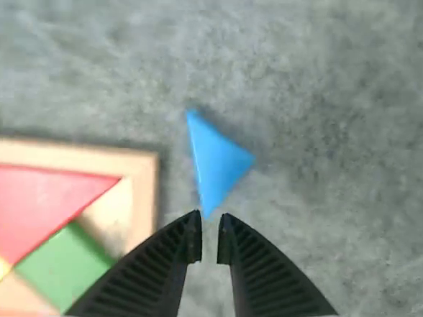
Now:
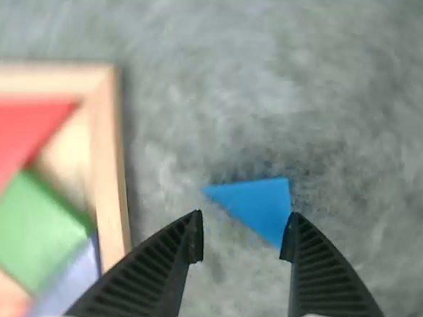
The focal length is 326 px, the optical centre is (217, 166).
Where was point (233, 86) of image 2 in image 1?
[258, 179]
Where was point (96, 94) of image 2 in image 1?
[143, 179]
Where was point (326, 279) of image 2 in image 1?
on the gripper
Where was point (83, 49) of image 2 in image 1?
[133, 131]
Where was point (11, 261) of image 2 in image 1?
[55, 295]
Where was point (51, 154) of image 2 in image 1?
[96, 213]
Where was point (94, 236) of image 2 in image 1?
hidden
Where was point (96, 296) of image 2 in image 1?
on the gripper
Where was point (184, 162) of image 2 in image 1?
[207, 233]
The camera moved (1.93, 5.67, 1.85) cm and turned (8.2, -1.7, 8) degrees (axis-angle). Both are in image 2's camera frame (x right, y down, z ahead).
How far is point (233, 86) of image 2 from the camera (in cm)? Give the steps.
Same point in image 1: (258, 179)
Lens distortion: small
Without the rotation = (258, 179) rotated by (-8.2, 1.7, -8) degrees = (273, 220)
Disparity in y = 220 - 86 = 134 px
Pixels from centre = 220 - 166 = 54 px
Depth = (focal length × move down - pixels from centre × move ahead) / disparity = (326 × 5.67 - 54 × 1.85) / 134 = (1848.42 - 99.9) / 134 = 1748.52 / 134 = 13.0 cm
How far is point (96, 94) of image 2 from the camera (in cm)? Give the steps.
Same point in image 1: (143, 179)
Lens distortion: small
Without the rotation = (143, 179) rotated by (-8.2, 1.7, -8) degrees = (158, 236)
Disparity in y = 236 - 94 = 142 px
Pixels from centre = 236 - 166 = 70 px
Depth = (focal length × move down - pixels from centre × move ahead) / disparity = (326 × 5.67 - 70 × 1.85) / 142 = (1848.42 - 129.5) / 142 = 1718.92 / 142 = 12.1 cm
